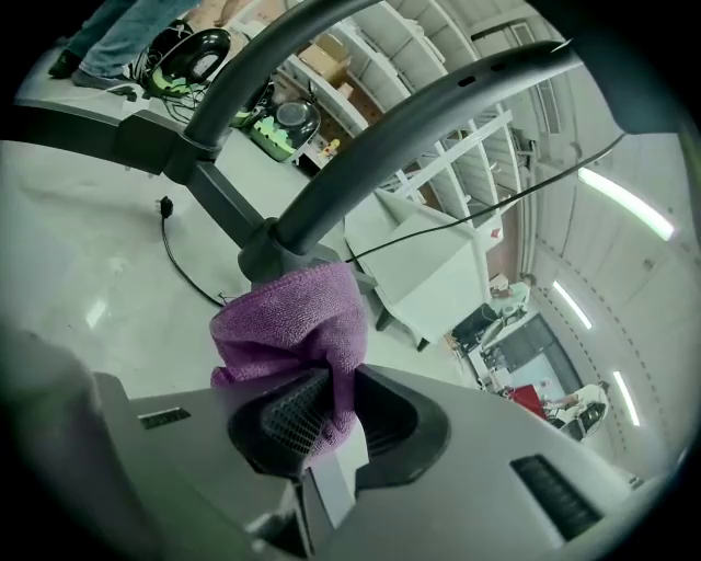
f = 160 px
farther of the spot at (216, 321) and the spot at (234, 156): spot at (234, 156)
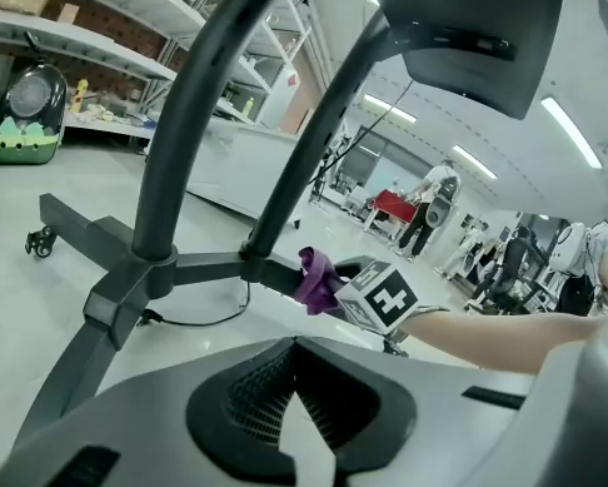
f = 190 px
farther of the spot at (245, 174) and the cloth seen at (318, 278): spot at (245, 174)
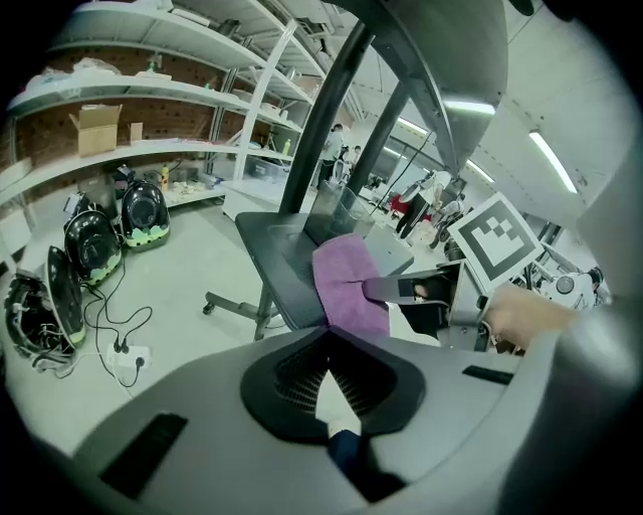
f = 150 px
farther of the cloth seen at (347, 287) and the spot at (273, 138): spot at (273, 138)
